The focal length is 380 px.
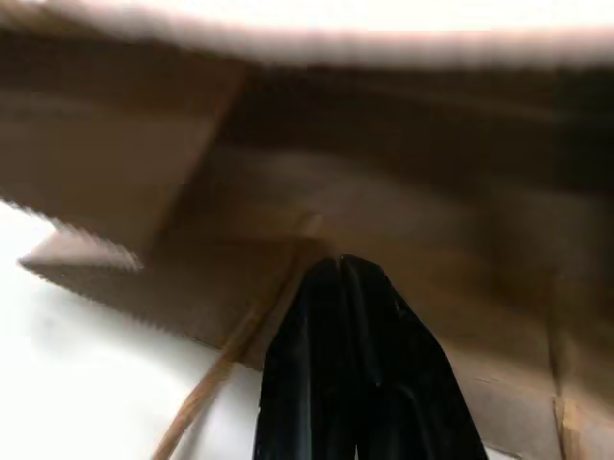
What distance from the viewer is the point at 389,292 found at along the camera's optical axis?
75 millimetres

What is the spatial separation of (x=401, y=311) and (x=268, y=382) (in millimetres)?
27

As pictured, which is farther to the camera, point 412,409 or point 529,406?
point 529,406

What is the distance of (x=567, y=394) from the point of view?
0.088 m

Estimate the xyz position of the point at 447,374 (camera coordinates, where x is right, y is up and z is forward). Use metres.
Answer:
(0.024, -0.024, 0.062)

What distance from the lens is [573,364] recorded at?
3.57 inches

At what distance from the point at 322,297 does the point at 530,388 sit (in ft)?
0.192

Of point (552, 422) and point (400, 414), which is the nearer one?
point (400, 414)

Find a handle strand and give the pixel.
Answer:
[220,368]

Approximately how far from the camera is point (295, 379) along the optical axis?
2.39 inches

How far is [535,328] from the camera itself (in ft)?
0.322

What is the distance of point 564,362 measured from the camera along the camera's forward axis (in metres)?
0.091

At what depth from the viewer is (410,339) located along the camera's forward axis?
0.214ft

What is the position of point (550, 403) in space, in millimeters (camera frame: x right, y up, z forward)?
(58, -41, 88)

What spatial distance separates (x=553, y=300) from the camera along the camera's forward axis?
103 mm

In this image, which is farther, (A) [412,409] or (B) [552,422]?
(B) [552,422]

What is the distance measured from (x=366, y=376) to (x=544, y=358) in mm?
60
